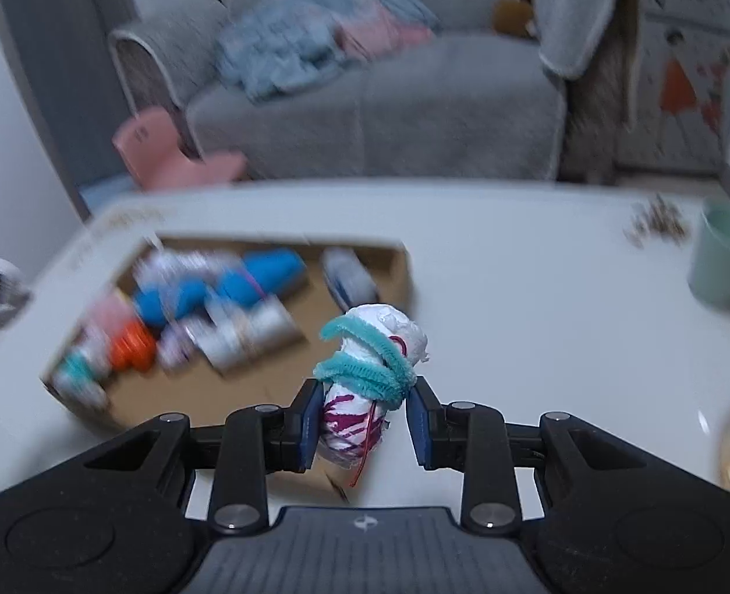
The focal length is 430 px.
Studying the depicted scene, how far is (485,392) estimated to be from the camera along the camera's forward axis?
31.7cm

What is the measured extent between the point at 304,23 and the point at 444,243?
112.2 centimetres

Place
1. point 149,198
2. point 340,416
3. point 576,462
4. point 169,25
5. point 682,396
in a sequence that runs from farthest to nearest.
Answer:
point 169,25 > point 149,198 > point 682,396 > point 340,416 > point 576,462

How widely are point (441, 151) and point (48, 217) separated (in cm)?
137.1

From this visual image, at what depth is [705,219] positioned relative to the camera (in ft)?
0.939

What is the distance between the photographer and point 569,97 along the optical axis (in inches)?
38.29

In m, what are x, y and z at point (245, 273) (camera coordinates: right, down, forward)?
(-0.110, -0.022, 0.390)

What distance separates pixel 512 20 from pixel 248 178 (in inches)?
40.72

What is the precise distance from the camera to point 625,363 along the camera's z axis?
1.003ft

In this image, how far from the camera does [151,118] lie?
113.1cm

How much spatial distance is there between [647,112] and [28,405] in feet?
5.351

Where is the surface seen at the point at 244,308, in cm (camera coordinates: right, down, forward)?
(-10.7, 1.1, 37.5)

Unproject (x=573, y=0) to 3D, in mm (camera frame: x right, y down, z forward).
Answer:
(504, -711, 771)

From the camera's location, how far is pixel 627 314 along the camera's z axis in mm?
338

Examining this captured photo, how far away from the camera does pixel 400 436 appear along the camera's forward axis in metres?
0.303

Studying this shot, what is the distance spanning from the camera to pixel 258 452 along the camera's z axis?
0.079 meters

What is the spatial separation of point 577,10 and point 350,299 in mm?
963

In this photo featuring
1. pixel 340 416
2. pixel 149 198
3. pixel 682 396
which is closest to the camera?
pixel 340 416

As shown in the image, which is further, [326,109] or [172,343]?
[326,109]

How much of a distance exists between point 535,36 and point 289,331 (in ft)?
4.413

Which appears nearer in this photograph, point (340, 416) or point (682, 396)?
point (340, 416)

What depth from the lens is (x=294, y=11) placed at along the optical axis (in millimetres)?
1205

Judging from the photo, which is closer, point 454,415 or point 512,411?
point 454,415
